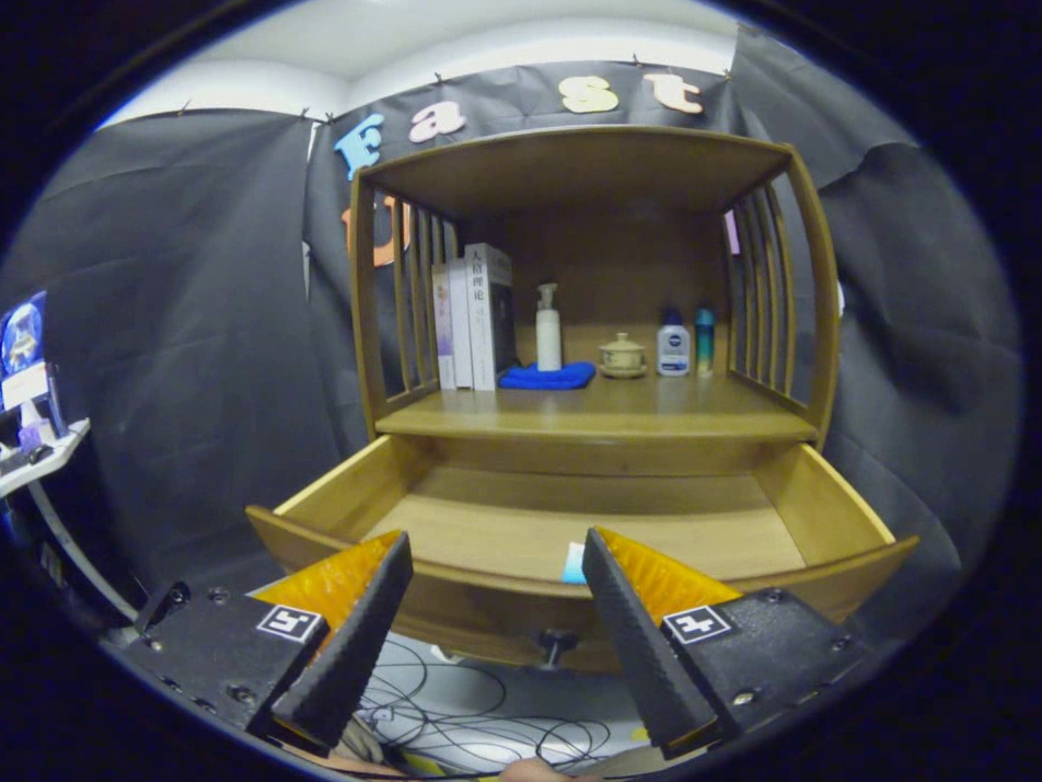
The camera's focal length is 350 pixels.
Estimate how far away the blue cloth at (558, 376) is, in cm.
58.6
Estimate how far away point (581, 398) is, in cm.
48.6
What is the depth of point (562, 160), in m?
0.36
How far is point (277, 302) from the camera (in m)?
0.91
